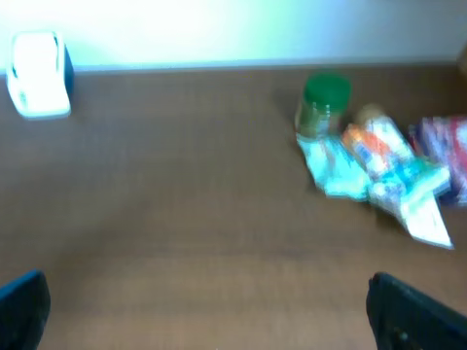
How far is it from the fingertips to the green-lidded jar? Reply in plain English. approx 41.7 cm
